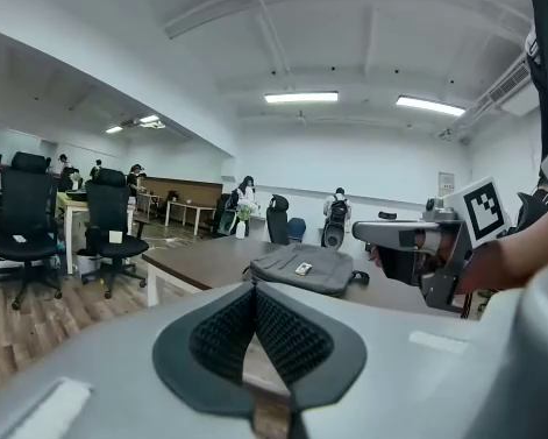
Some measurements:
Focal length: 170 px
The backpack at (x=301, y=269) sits 2.1 ft from the camera.
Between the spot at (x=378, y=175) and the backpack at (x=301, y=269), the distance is 12.4 ft.
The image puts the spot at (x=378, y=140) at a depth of 11.3 ft.
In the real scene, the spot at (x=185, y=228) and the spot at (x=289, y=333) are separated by 16.0 ft, point to point.
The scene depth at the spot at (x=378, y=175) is 11.5 ft.
